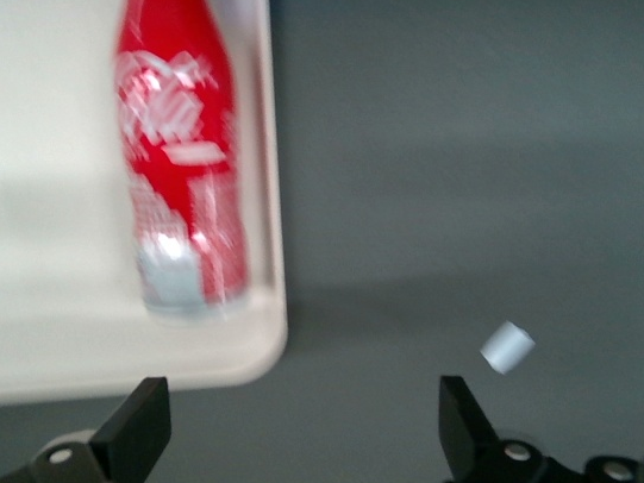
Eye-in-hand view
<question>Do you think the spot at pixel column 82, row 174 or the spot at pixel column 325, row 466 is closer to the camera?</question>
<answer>The spot at pixel column 82, row 174, by the look of it.</answer>
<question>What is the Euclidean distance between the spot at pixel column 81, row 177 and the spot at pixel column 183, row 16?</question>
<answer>Around 10.5 cm, point to point.</answer>
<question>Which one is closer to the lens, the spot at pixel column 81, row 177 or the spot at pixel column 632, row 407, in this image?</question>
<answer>The spot at pixel column 81, row 177 is closer to the camera.</answer>
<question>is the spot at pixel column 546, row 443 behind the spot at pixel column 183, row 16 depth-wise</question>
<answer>yes</answer>
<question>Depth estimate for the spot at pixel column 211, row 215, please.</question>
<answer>Somewhere near 21.2 cm.</answer>
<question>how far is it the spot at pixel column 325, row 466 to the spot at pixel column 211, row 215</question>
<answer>About 19.2 cm, straight-line.</answer>
